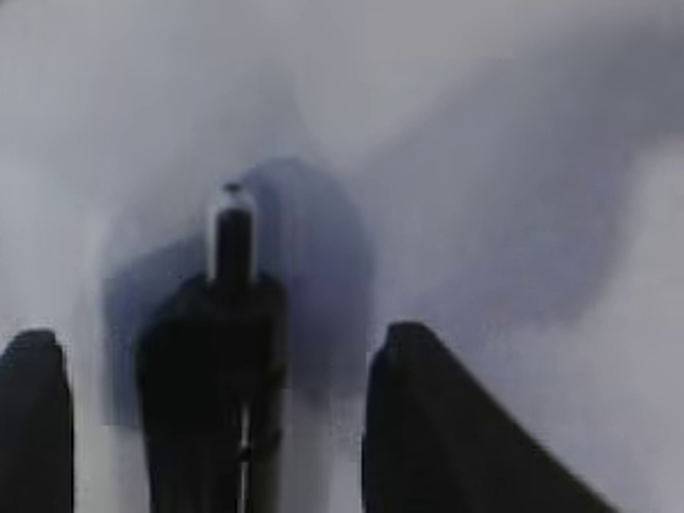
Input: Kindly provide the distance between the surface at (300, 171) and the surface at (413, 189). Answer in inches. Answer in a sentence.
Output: The surface at (300, 171) and the surface at (413, 189) sit about 0.5 inches from each other.
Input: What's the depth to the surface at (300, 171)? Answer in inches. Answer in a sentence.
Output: The surface at (300, 171) is at a depth of 4.8 inches.
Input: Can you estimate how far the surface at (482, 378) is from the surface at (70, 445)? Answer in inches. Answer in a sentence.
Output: A string stretched from the surface at (70, 445) to the surface at (482, 378) would measure 1.9 inches.
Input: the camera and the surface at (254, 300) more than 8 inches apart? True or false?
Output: False
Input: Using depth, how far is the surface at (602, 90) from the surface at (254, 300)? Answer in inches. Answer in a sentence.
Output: The real-world distance between the surface at (602, 90) and the surface at (254, 300) is approximately 1.7 inches.
